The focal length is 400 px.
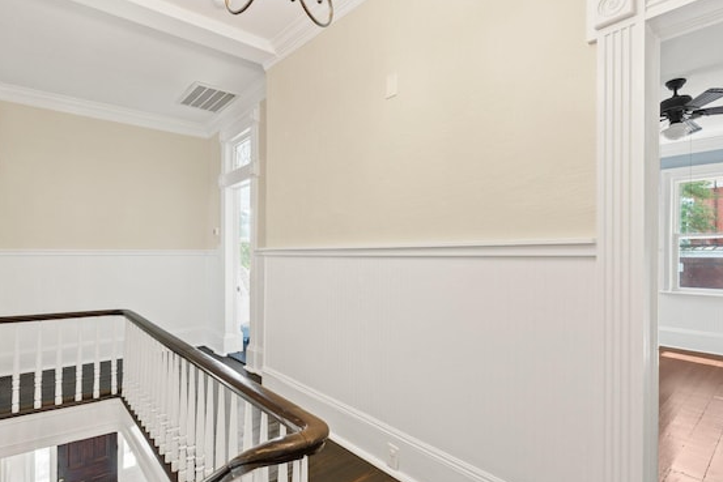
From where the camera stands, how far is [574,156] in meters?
1.59

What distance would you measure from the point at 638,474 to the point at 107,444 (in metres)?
7.25

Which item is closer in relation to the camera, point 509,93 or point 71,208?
point 509,93

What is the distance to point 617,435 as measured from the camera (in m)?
1.42

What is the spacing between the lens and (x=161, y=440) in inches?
103

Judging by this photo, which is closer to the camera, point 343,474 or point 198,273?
point 343,474

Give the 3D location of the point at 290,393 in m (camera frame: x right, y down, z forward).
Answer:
(-0.57, 1.24, 3.19)

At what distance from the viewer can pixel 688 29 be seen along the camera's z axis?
145 centimetres

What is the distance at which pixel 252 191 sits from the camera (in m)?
4.30

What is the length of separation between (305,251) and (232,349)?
2.62 metres

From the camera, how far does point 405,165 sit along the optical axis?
229 cm

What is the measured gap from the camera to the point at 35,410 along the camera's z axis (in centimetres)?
326

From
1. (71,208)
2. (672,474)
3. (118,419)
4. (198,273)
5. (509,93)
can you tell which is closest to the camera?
(509,93)

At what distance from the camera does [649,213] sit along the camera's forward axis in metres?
1.42

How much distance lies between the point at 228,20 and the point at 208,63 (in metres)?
0.77

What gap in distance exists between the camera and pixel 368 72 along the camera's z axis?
259cm

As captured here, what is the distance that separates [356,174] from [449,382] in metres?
1.42

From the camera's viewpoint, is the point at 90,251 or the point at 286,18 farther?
the point at 90,251

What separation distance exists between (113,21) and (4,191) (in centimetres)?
255

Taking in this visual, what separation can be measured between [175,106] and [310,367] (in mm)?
3696

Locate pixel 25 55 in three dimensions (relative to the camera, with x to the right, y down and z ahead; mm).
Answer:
(-2990, -1648, 3653)

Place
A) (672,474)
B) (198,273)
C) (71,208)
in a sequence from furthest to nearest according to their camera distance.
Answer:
(198,273) → (71,208) → (672,474)

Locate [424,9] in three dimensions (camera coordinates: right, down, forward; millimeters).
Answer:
(348, -1270, 2222)
